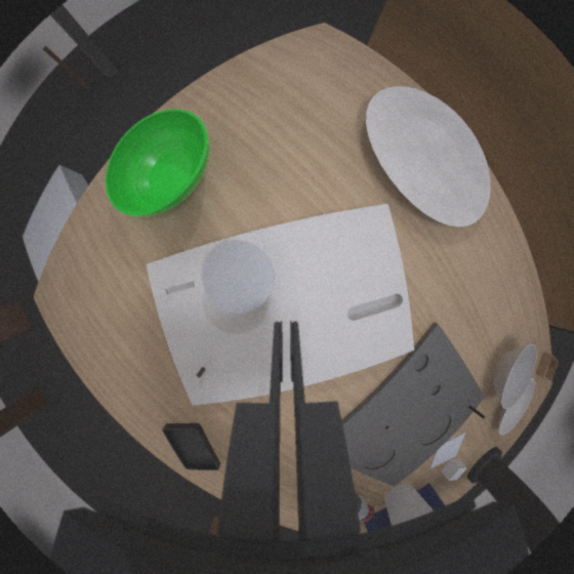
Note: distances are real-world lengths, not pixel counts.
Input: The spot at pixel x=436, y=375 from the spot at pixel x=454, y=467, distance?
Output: 21.7cm.
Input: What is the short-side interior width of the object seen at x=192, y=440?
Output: 4.2cm.
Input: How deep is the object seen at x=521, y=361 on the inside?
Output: 3.4cm.
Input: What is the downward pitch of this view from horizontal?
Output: 85 degrees.
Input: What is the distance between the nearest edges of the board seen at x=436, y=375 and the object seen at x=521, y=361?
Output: 1.9cm.
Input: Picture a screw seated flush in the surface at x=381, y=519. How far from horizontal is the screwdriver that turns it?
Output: 0 degrees.
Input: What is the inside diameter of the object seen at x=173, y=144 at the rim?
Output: 9.5cm.
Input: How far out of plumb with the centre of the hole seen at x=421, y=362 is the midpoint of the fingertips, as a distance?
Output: 14.7cm.
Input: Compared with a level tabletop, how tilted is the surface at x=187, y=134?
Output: 49 degrees.
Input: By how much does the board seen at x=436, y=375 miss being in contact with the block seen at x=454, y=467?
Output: 7.8cm.
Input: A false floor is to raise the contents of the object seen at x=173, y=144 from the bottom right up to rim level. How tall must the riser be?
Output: 3.6cm.
